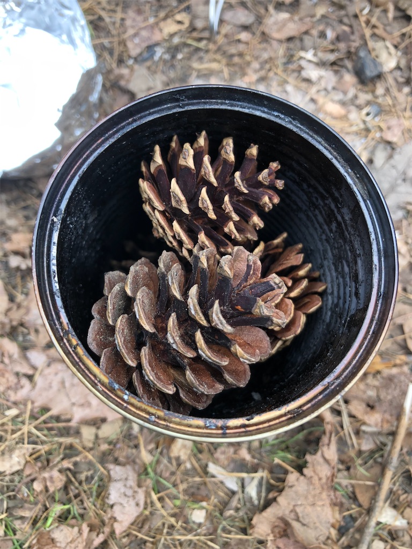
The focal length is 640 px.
### the depth at the dry leaf at [63, 394], in centimeters? A rough figure will do.
36

